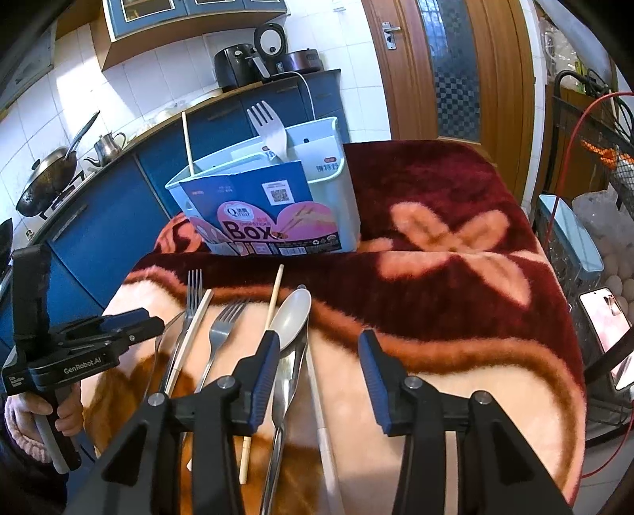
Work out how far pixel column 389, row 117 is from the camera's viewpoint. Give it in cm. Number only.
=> 116.8
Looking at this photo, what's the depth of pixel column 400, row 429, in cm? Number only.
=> 6.5
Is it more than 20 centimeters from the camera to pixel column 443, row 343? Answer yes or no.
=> no
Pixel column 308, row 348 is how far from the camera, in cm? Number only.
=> 16.8
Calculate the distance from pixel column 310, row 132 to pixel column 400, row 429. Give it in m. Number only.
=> 0.233
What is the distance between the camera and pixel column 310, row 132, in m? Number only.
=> 0.202
